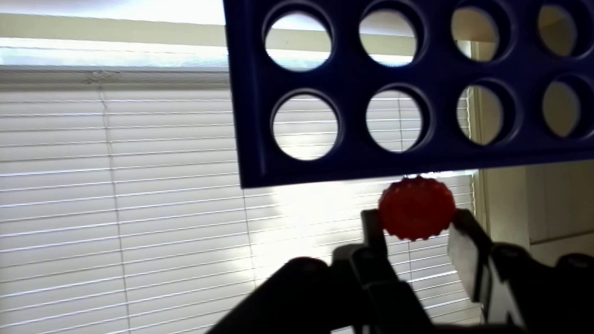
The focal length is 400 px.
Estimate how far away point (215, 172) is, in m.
0.695
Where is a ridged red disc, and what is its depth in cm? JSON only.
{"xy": [416, 208], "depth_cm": 15.5}
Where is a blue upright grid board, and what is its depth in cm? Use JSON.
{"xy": [342, 174], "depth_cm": 15.4}
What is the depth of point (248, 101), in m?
0.146
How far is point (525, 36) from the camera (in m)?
0.158
